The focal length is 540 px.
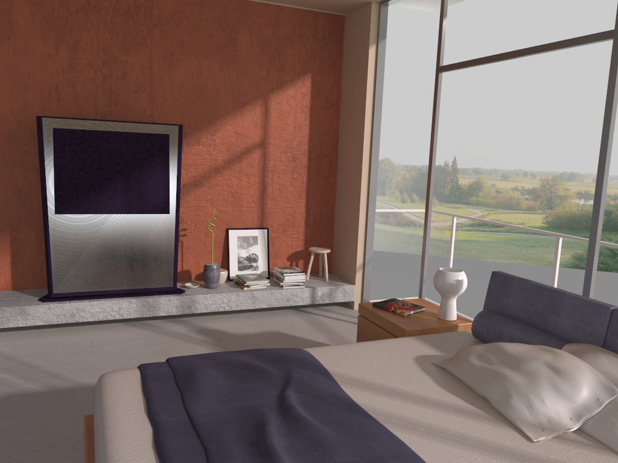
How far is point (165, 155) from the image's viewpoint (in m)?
4.90

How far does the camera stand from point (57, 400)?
3.44 metres

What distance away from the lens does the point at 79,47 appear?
486 cm

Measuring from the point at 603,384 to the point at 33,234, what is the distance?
15.4ft

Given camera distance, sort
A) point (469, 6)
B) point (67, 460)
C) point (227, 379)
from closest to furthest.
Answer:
point (227, 379) < point (67, 460) < point (469, 6)

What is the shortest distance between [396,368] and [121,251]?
303cm

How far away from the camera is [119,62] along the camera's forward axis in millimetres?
5013

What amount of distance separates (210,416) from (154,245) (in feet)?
10.1

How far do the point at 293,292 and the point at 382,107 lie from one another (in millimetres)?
17825

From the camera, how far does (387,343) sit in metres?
3.11

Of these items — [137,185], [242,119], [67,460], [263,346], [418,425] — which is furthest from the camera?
[242,119]

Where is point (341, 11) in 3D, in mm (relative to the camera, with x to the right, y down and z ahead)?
(344, -2351, 5705)

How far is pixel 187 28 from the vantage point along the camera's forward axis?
5204mm

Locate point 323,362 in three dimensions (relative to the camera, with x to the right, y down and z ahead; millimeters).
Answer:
(77, 682, 2780)

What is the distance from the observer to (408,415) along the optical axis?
225 centimetres

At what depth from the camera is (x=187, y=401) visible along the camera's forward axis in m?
2.24

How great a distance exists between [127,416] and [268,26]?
443 centimetres

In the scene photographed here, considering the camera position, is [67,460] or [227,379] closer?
[227,379]

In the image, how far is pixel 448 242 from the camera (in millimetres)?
21954

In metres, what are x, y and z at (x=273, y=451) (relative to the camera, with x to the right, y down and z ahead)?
(-0.12, 0.74, 1.80)

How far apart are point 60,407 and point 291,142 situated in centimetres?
348

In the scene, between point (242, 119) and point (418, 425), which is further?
point (242, 119)

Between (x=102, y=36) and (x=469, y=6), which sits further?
(x=469, y=6)
